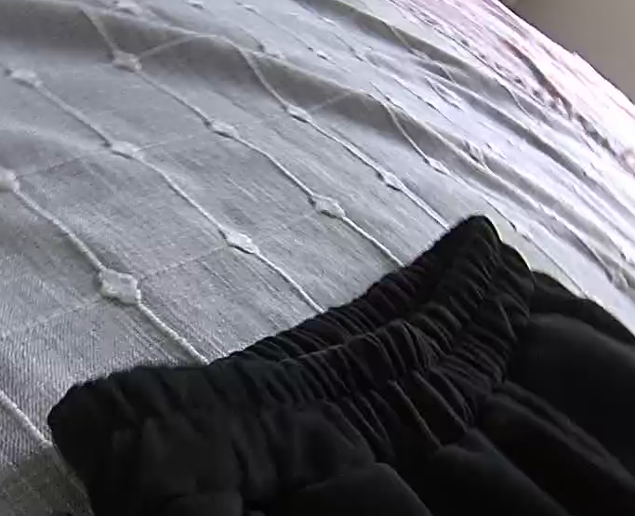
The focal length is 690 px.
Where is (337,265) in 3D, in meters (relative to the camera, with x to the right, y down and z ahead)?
(0.009, 0.003, 0.322)

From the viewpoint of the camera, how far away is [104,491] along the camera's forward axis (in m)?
0.14

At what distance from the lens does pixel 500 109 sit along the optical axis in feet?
2.27

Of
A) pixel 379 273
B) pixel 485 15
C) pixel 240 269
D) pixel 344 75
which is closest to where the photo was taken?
pixel 240 269

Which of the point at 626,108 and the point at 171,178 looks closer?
the point at 171,178

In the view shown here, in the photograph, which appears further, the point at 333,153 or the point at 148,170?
the point at 333,153

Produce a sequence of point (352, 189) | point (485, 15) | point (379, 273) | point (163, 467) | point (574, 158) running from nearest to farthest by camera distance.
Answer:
point (163, 467) < point (379, 273) < point (352, 189) < point (574, 158) < point (485, 15)

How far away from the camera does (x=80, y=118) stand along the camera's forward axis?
31.9cm

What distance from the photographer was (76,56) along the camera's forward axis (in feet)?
1.19

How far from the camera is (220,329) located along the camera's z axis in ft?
0.84

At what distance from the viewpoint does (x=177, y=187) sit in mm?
311

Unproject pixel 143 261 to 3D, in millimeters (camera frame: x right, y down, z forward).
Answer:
(-66, 1, 263)

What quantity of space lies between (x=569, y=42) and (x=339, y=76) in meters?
1.92

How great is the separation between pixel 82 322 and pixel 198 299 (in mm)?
50

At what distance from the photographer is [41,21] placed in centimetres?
36.3

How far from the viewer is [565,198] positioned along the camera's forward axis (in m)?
0.57

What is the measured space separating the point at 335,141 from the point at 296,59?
106 millimetres

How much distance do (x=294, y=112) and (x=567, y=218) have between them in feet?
0.81

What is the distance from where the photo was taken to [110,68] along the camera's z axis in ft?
1.21

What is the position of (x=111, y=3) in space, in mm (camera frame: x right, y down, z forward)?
(-126, -171, 424)

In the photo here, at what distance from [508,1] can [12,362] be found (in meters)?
2.11

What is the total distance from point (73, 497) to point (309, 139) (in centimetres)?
27.1

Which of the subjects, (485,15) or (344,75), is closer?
(344,75)
